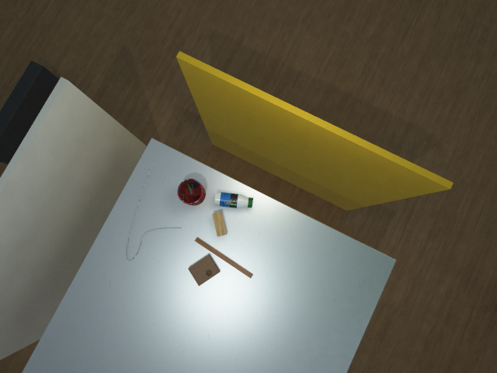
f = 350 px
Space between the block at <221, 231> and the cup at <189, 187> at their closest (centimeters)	5
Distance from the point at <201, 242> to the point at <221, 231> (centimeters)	8
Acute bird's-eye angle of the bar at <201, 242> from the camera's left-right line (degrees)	33
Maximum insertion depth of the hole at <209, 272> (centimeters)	1
